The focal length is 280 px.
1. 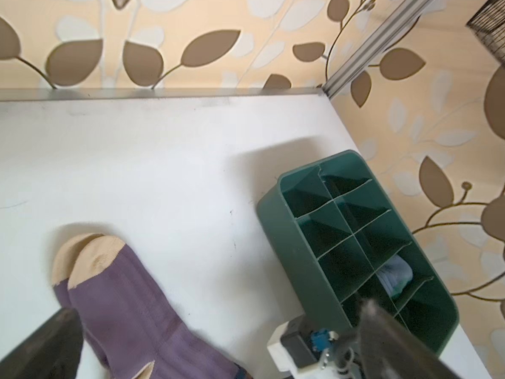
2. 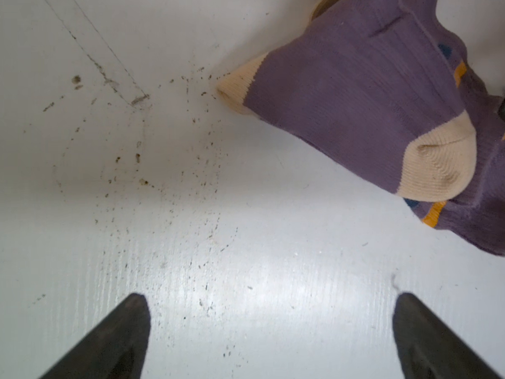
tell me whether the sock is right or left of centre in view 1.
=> Left.
